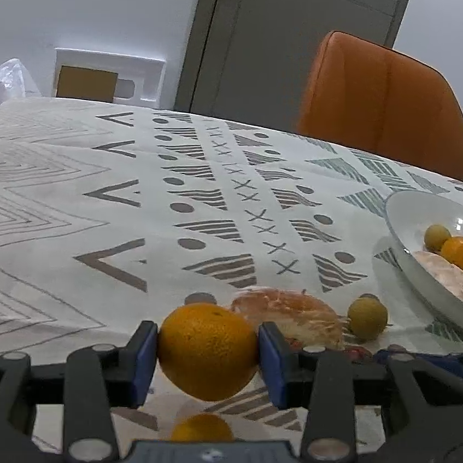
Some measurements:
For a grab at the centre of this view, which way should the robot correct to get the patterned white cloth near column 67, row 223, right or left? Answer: left
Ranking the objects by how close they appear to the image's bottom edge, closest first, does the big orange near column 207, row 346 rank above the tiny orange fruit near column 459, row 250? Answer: yes
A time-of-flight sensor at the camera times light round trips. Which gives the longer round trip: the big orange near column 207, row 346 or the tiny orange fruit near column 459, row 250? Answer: the tiny orange fruit
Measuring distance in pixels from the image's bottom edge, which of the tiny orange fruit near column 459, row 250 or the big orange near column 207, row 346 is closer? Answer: the big orange
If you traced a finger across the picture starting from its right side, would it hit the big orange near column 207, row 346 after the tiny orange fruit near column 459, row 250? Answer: yes
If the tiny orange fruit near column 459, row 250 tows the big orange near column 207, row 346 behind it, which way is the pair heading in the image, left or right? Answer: right
